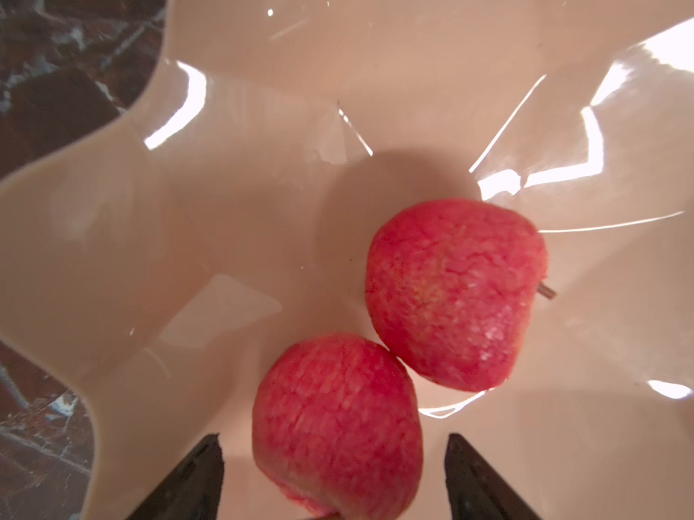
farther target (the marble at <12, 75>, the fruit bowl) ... The marble.
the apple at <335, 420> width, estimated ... 0.051 m.
